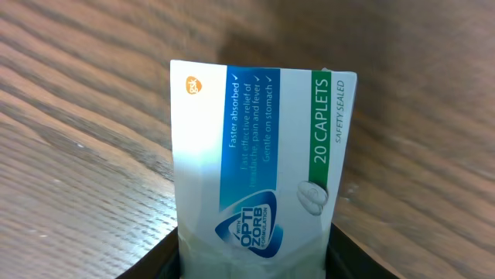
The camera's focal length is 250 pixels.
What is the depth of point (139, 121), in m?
0.115
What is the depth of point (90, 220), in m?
0.117
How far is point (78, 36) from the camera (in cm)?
11.2
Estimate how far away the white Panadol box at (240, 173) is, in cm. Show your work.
True size ≈ 4.5 cm
Edge pixels: (175, 169), (340, 180)
Size in the image = √((340 − 175)² + (180 − 169)²) = 165 px
Depth = focal length × true size / size in the image = 250 × 4.5 / 165 = 6.8 cm
